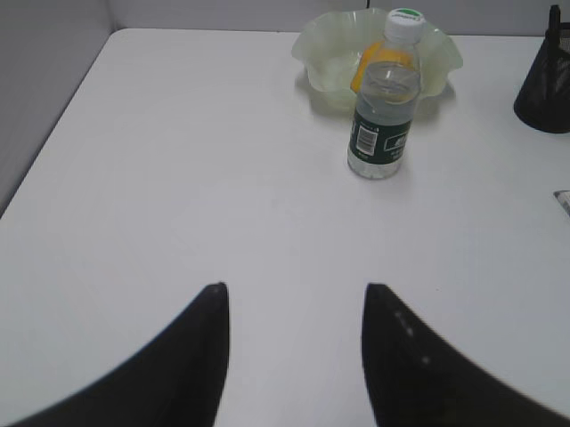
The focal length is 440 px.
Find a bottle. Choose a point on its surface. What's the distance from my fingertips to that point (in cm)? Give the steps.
Where the fingertips would meet: pixel (294, 327), depth: about 12.0 cm
Bottle: pixel (390, 86), depth: about 39.8 cm
Ahead = object depth - fingertip depth = 39.8 - 12.0 = 27.8 cm
Right of the fingertips: about 9.3 cm
Down from the fingertips: about -13.6 cm
Straight-line distance = sqrt(ahead^2 + right^2 + down^2) = sqrt(27.8^2 + 9.3^2 + (-13.6)^2) = 32.3 cm
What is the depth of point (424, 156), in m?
0.503
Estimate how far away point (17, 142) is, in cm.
46.8
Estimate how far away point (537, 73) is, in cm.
51.4
